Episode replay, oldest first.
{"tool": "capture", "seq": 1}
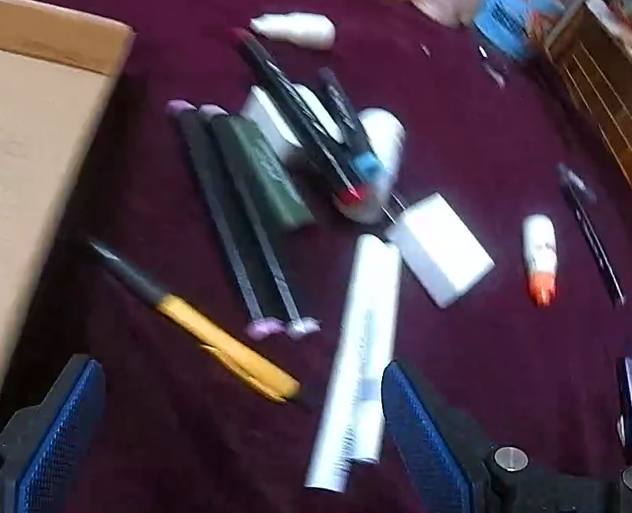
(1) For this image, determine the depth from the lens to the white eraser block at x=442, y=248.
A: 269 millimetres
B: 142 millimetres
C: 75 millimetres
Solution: A
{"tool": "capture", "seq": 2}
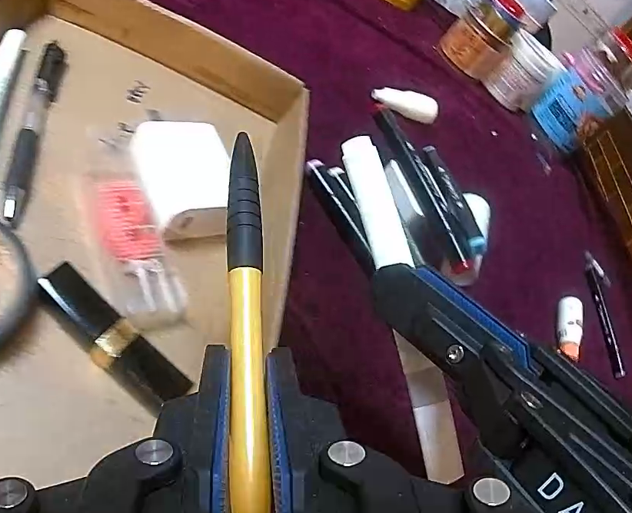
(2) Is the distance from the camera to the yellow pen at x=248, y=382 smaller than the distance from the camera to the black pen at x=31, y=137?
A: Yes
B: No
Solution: A
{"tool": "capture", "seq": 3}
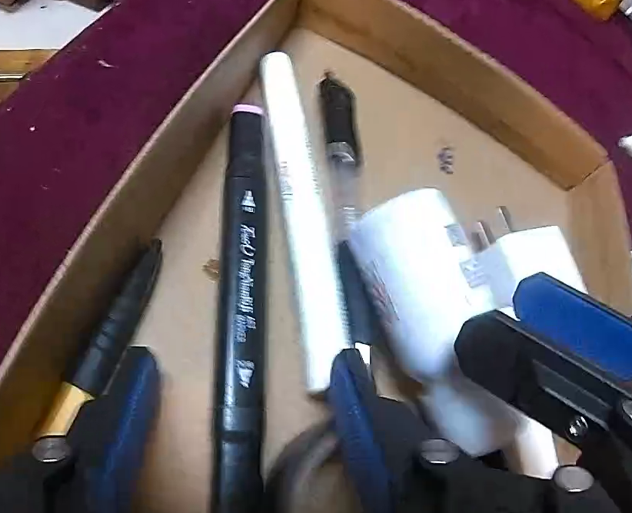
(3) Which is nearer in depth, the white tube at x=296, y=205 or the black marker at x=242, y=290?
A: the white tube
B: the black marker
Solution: B
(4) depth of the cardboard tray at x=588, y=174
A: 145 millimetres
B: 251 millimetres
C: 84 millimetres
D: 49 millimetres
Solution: B
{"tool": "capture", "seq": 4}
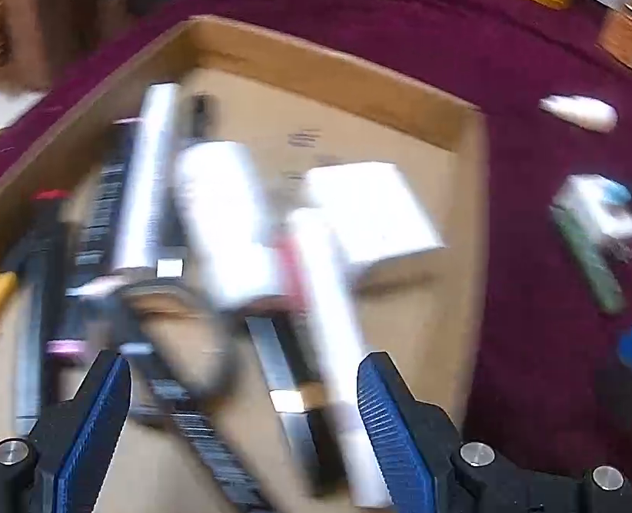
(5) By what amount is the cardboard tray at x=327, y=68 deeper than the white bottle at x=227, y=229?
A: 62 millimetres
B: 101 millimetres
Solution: B
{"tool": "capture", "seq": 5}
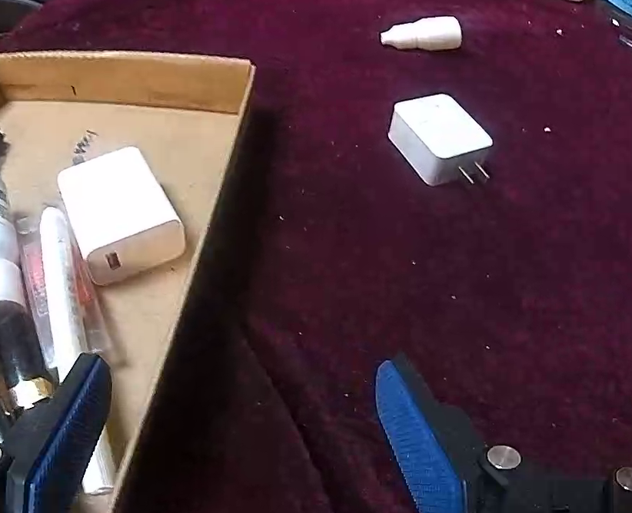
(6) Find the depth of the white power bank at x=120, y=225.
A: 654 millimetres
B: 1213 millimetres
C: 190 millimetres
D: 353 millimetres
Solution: C
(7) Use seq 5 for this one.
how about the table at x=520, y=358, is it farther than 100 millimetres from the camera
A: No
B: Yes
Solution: B
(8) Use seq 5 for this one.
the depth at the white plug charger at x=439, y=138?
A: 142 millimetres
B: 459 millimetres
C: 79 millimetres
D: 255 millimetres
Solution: D
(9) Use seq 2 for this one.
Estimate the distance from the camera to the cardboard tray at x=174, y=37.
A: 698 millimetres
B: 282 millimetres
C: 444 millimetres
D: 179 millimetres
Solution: B
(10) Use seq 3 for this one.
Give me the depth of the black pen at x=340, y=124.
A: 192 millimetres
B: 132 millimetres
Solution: A
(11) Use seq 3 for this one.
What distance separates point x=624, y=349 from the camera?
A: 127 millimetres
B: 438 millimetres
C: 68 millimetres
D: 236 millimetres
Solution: A
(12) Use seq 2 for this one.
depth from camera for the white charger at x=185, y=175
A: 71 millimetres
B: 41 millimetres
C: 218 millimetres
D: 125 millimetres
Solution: C
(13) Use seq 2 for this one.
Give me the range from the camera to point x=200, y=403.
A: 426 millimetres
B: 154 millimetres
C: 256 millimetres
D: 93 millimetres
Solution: D
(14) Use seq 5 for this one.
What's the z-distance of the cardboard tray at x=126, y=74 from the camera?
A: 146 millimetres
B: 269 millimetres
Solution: B
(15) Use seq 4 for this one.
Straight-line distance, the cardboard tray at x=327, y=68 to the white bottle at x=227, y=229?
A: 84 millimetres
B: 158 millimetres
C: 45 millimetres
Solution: B
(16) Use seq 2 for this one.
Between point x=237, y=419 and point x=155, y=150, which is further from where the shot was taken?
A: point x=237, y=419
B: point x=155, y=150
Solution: B
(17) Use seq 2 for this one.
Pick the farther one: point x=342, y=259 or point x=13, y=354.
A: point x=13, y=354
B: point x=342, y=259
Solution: B
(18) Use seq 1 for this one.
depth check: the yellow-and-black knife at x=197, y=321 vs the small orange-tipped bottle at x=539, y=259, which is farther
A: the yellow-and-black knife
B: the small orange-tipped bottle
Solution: B
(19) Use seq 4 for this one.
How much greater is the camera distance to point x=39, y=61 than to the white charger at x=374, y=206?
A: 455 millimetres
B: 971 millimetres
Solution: B
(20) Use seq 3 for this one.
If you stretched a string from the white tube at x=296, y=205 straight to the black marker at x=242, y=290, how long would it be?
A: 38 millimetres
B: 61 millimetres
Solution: A
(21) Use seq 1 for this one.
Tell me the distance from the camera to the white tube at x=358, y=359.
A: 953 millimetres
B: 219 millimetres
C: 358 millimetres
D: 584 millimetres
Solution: B
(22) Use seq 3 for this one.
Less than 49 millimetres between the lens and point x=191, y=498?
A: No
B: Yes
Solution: A
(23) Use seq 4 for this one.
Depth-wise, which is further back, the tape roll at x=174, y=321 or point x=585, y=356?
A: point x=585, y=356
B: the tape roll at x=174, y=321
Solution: A
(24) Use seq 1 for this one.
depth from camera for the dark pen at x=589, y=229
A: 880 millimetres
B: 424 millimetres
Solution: B
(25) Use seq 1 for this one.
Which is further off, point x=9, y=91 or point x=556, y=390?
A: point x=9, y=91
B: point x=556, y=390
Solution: B
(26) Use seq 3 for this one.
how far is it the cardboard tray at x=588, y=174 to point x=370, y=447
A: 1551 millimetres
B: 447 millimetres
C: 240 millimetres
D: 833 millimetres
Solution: C
